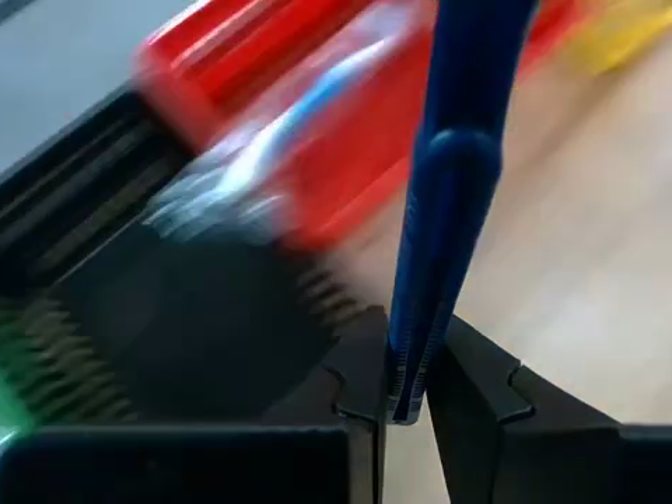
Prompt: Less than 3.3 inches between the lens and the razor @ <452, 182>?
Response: yes

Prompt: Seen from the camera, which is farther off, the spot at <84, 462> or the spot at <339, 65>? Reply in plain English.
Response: Comparing the spot at <84, 462> with the spot at <339, 65>, the object at greater depth is the spot at <339, 65>.

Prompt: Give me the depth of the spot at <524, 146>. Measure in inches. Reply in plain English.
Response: The spot at <524, 146> is at a depth of 8.8 inches.

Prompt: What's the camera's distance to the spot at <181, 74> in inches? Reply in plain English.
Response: The distance between the lens and the spot at <181, 74> is 7.3 inches.

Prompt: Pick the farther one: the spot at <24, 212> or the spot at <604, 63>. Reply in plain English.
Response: Depth comparison of the spot at <24, 212> and the spot at <604, 63>: the farther is the spot at <604, 63>.

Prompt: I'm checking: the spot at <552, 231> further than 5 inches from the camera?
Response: yes

